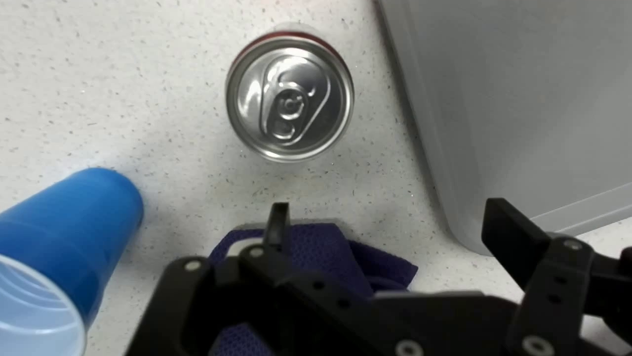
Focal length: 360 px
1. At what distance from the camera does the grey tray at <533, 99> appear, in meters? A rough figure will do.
Approximately 0.26 m.
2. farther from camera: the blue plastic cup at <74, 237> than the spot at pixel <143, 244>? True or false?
false
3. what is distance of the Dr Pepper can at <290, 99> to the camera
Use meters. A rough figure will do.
Depth: 0.15 m.
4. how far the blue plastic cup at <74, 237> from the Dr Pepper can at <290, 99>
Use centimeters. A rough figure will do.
About 14 cm apart.
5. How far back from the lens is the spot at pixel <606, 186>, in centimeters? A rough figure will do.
It's 30 cm away.
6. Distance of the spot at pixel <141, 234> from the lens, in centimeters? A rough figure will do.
Roughly 29 cm.
